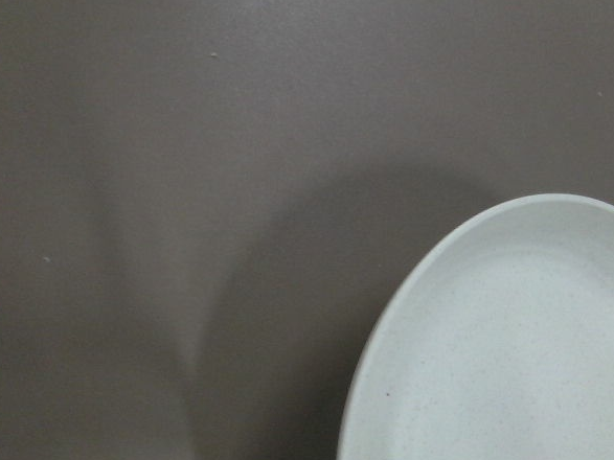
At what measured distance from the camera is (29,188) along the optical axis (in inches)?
6.53

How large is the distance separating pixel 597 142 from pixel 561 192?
4.4 centimetres

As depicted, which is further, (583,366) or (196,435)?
(583,366)

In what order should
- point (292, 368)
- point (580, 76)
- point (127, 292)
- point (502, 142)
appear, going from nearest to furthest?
point (127, 292) → point (292, 368) → point (502, 142) → point (580, 76)

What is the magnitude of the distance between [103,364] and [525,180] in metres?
0.215

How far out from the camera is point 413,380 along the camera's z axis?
18.2cm

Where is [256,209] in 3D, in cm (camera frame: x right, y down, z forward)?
(-2.0, -0.8, 19.6)

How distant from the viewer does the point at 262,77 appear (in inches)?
7.96

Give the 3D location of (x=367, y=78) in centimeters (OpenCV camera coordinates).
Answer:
(2.8, -6.9, 22.2)

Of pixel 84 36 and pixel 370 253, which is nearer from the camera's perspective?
pixel 84 36

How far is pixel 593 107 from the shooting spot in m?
0.278

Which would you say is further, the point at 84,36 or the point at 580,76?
the point at 580,76

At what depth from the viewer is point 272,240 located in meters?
0.197

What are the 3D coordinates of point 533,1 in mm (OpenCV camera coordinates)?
(125, -125, 268)

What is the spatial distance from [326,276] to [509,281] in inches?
2.97

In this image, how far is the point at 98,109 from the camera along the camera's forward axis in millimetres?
177

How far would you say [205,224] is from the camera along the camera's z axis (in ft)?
0.615

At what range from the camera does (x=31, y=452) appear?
15.9 cm

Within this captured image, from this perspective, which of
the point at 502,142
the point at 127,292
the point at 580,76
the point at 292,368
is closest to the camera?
the point at 127,292

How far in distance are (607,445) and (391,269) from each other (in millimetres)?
121

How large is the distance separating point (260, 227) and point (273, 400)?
69 mm

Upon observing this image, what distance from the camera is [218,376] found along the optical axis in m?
0.184

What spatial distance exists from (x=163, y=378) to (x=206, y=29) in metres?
0.136
